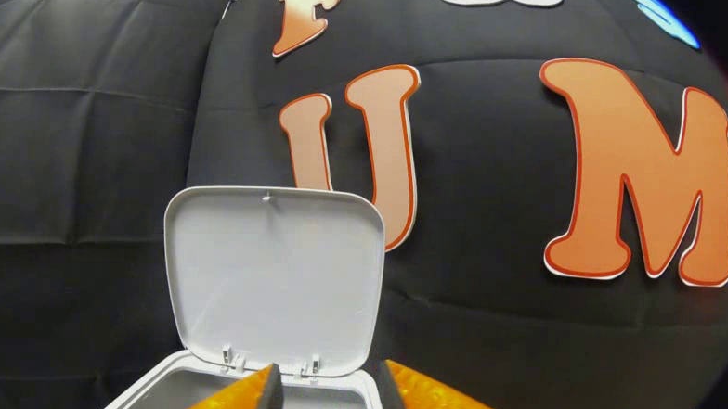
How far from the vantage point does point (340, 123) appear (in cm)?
48.5

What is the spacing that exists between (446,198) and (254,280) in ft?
0.909

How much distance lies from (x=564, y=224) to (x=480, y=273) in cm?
13.5

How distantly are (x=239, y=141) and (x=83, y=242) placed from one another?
0.453 metres

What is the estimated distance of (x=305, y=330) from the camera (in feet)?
0.764

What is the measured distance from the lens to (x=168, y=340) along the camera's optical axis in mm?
505

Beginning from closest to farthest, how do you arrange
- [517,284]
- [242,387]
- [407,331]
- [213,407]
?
[213,407] < [242,387] < [517,284] < [407,331]

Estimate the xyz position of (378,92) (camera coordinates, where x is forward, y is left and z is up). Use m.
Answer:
(0.420, -0.027, 0.192)

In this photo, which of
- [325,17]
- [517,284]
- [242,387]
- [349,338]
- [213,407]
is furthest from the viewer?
[325,17]

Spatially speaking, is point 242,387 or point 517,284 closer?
point 242,387

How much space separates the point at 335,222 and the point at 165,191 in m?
0.576

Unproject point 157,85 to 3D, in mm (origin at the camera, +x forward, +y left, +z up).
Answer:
(585, 516, 378)

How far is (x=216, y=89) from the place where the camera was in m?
0.644

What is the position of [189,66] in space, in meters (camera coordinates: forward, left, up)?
(0.657, 0.466, 0.469)

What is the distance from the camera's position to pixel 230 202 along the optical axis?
0.220 m

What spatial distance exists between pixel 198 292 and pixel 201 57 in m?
0.817

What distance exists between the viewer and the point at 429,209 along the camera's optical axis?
0.411 metres

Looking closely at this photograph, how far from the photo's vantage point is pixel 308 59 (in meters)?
0.547

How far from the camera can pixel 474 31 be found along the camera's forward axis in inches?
14.64

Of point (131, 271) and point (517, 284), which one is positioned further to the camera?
point (131, 271)

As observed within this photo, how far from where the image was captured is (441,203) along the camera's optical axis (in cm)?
40.0

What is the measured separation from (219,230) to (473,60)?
42.1 centimetres
